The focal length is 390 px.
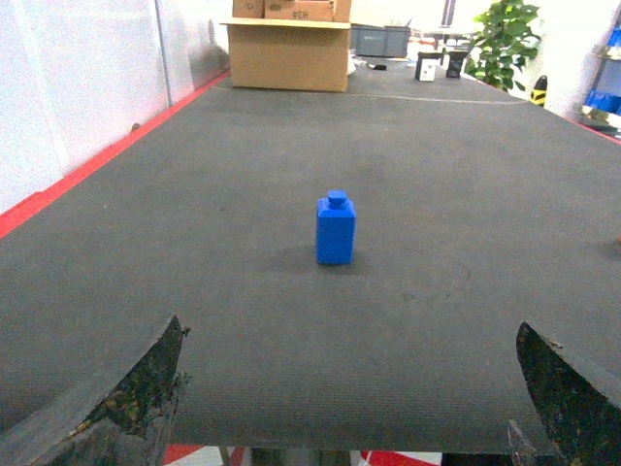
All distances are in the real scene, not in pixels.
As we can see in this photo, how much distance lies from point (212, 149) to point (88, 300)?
1.751 ft

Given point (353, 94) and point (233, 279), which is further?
point (353, 94)

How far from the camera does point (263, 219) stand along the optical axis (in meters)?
0.599

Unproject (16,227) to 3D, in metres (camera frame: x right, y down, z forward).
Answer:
(-0.437, -0.025, 0.558)

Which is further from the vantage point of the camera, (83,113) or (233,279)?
(83,113)

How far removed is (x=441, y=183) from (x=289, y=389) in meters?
0.556

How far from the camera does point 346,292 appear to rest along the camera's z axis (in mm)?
454

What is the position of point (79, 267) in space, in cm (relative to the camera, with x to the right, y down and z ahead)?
(-29.8, 2.8, 47.9)

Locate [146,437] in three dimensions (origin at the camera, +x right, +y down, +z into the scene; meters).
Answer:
(-0.036, 0.040, 0.080)

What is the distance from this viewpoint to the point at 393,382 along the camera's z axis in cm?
35.5

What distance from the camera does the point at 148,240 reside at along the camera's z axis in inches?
21.15

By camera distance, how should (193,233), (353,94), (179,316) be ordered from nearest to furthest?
(179,316) < (193,233) < (353,94)

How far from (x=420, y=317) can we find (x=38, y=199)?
25.33 inches

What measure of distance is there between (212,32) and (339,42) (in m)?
0.638

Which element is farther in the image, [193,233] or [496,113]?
[496,113]

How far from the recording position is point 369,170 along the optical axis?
2.649 ft

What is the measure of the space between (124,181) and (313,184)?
349 mm

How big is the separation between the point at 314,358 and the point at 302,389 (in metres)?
0.033

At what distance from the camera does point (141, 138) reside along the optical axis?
942 millimetres

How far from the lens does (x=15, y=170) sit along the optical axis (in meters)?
0.624

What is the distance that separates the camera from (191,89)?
1.482 m

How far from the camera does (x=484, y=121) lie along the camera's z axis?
1.237 m

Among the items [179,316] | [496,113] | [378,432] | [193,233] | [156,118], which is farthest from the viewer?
[496,113]
